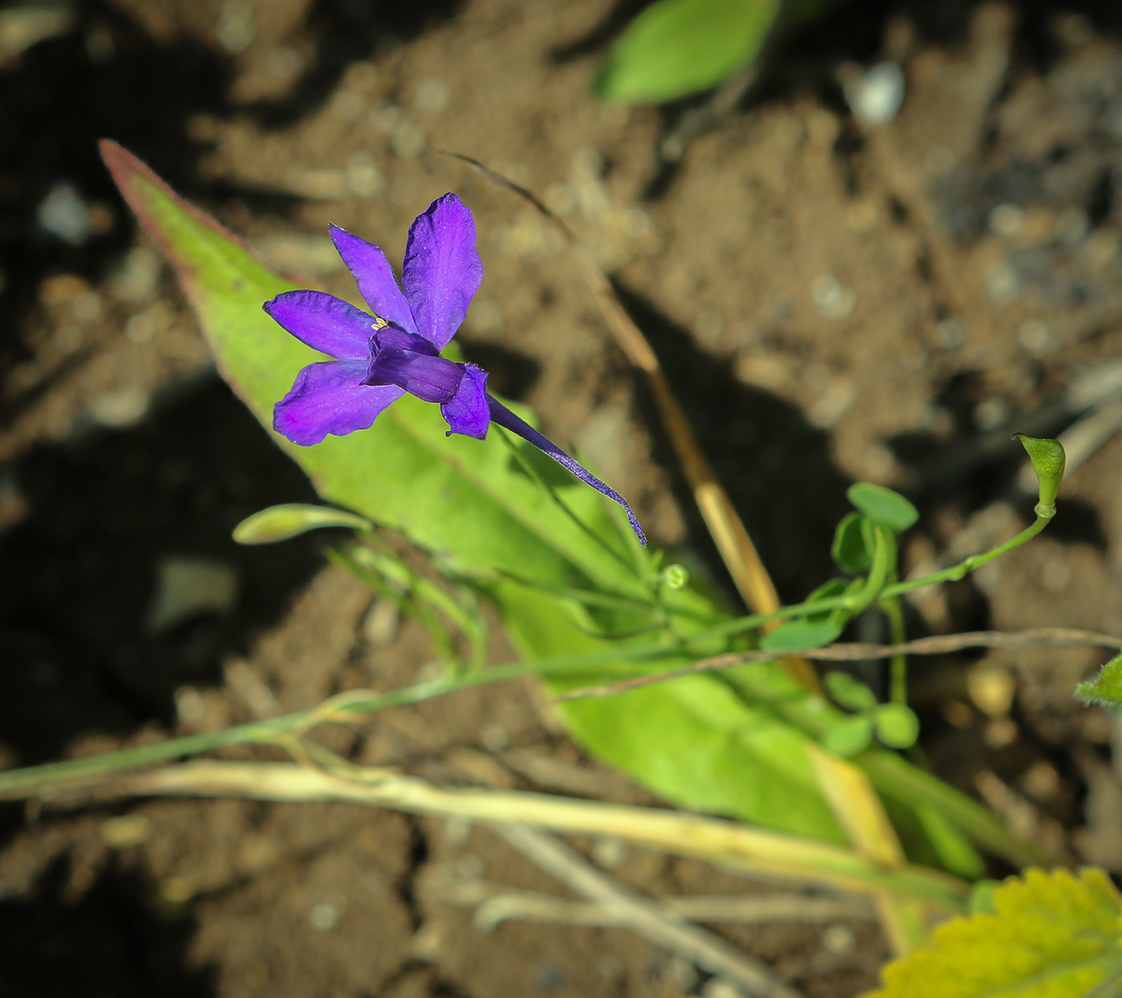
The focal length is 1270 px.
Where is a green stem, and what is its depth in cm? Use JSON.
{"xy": [883, 595], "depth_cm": 7.9}
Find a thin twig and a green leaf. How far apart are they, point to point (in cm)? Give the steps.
Thin twig: pixel (675, 426), depth ≈ 10.1 cm
Green leaf: pixel (533, 560), depth ≈ 9.2 cm
Offset across the image ≈ 1.5 cm
Depth offset = 10.1 - 9.2 = 0.9 cm
Distance = √(offset across the image² + depth offset²) = √(1.5² + 0.9²) = 1.7 cm
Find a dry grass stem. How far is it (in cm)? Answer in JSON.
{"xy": [563, 821], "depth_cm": 10.6}
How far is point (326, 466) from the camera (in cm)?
8.8
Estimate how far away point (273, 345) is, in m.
0.086
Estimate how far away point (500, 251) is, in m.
0.131
